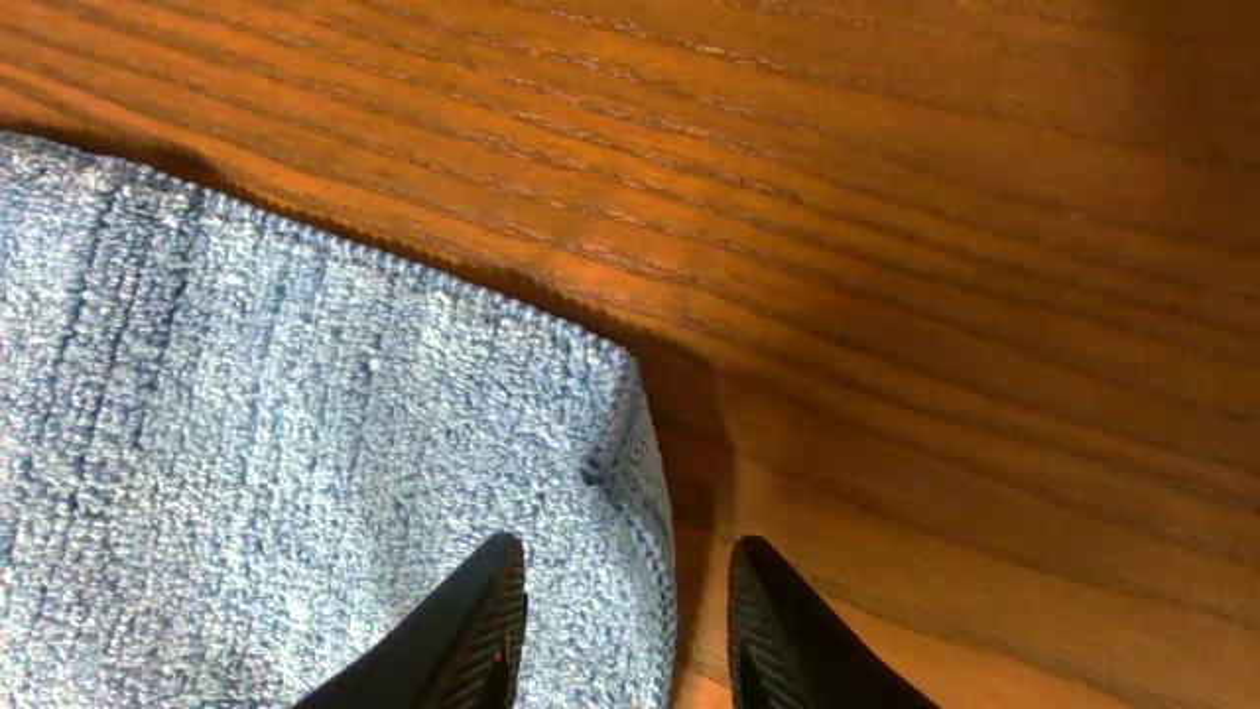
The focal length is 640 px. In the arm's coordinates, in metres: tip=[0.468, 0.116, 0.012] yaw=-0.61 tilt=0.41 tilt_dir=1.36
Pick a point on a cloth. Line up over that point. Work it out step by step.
Cloth: pixel (296, 412)
Spot straight below the gripper: (633, 560)
Offset right in the picture: about -0.069 m
Offset up in the picture: about 0.022 m
Picture right, in the arm's axes = (cos(yaw), sin(yaw)) = (cos(-0.61), sin(-0.61)) = (0.820, -0.573)
Picture up, in the arm's axes = (-sin(yaw), cos(yaw)) = (0.573, 0.820)
Move = offset right * picture right + offset up * picture up = -0.069 * (0.820, -0.573) + 0.022 * (0.573, 0.820) = (-0.044, 0.058) m
Target = tip + move = (0.468, 0.116) + (-0.044, 0.058) = (0.424, 0.174) m
Distance to move = sqrt((-0.044)^2 + 0.058^2) = 0.073 m
Lined up before the move (within 0.02 m)? 0.073 >= 0.02, so no
